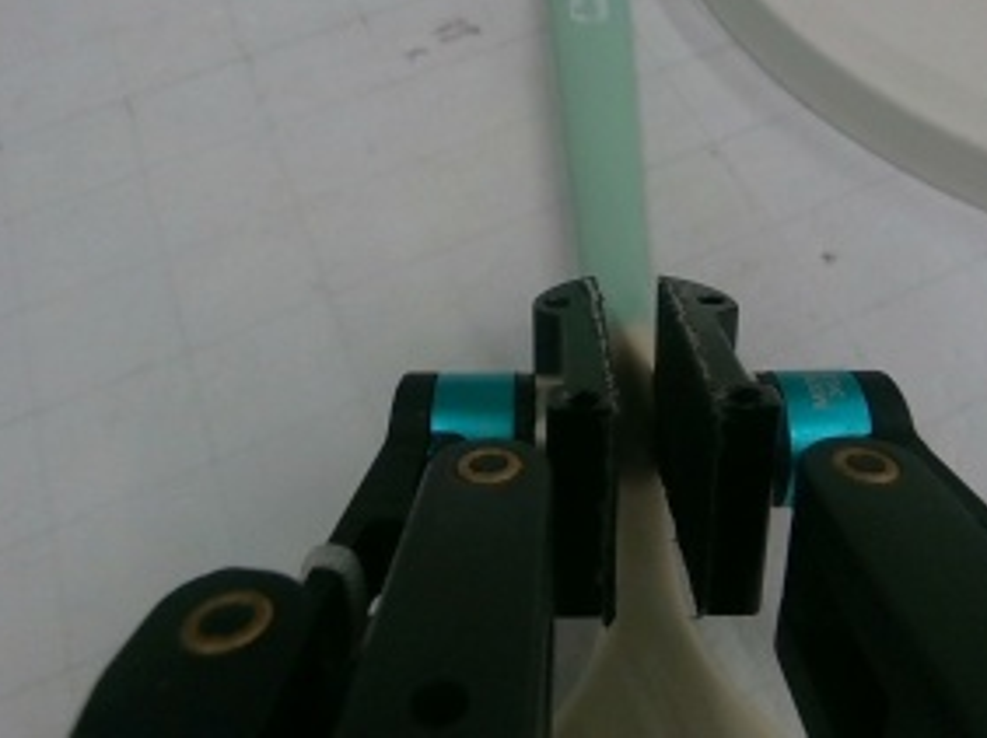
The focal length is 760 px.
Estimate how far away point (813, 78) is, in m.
0.133
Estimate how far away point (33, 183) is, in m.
0.138
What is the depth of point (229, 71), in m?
0.148
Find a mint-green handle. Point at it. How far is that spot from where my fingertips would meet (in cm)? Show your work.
Where the fingertips would meet: pixel (608, 361), depth ≈ 11.2 cm
Mint-green handle: pixel (596, 120), depth ≈ 13.3 cm
Forward = object depth − fingertip depth = 13.3 − 11.2 = 2.1 cm
Right of the fingertips ≈ 0.0 cm
Down from the fingertips ≈ -4.1 cm
Distance = √(forward² + right² + down²) = √(2.1² + 0.0² + (-4.1)²) = 4.6 cm
